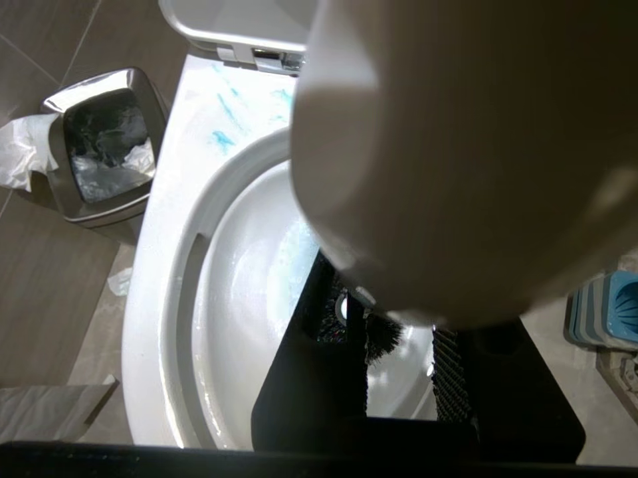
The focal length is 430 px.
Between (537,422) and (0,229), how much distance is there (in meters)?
0.782

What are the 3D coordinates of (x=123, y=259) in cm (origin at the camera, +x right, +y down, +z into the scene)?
(-40.0, 4.1, 91.6)

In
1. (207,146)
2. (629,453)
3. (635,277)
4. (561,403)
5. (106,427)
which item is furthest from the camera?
(106,427)

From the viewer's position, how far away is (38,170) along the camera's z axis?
2.080 ft

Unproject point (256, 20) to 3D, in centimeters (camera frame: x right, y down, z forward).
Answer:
(-5.9, -20.9, 41.6)

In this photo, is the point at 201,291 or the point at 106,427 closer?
the point at 201,291

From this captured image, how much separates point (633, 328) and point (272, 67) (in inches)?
24.23

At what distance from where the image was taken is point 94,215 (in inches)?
23.95

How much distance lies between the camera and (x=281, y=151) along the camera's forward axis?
0.501m

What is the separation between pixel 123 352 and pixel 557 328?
70.3cm

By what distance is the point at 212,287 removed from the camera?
50.8cm

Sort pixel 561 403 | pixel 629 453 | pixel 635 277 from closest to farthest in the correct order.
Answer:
pixel 561 403, pixel 635 277, pixel 629 453

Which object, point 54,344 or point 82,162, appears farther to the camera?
point 54,344

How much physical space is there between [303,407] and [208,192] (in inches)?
16.27

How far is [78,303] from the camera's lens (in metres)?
0.850

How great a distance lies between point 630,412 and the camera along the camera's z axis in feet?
2.264

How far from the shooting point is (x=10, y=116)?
0.636m

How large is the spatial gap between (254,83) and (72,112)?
33.6 cm

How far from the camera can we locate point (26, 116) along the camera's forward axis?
25.14 inches

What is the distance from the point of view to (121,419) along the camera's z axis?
2.696 ft

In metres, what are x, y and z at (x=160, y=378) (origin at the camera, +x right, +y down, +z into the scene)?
(-0.147, 0.130, 0.412)

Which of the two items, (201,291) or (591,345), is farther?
(591,345)
